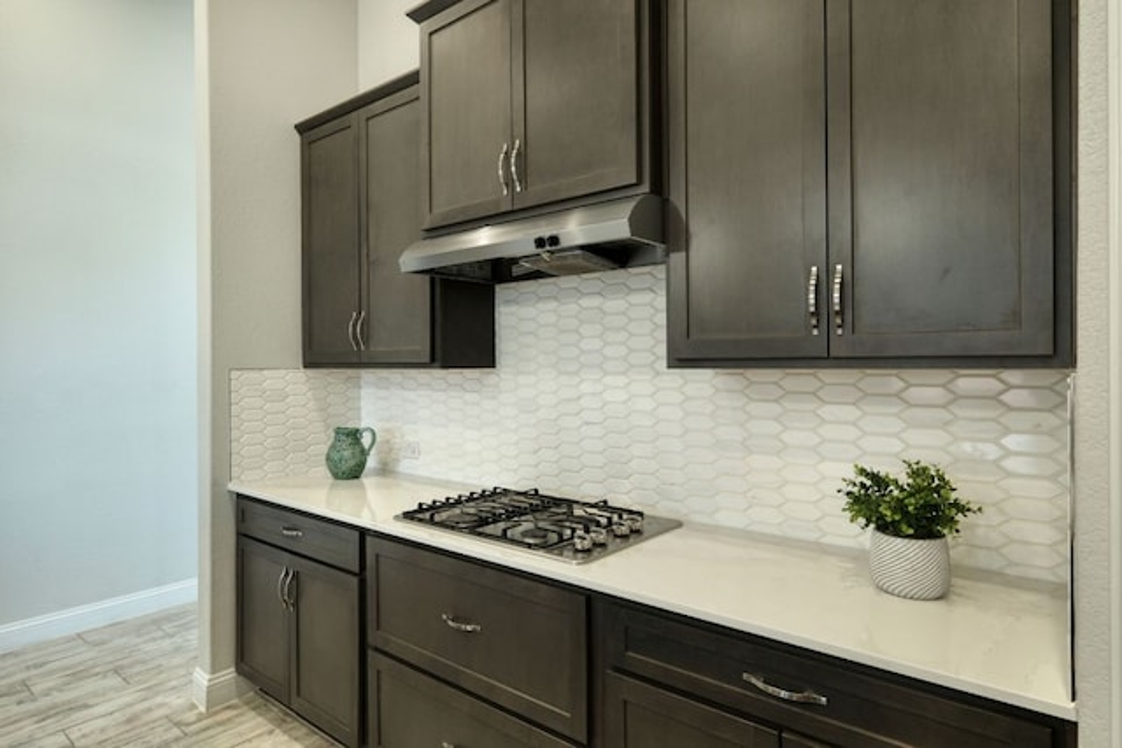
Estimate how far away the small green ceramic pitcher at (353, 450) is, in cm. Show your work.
Edge pixels: (352, 426), (352, 480)
Actual span: about 23.8 cm
Span in pixels = 480 - 426 = 54 px
Focal length: about 640 px
Distance from the camera = focal length * actual span / span in pixels = 640 * 23.8 / 54 = 282.1 cm
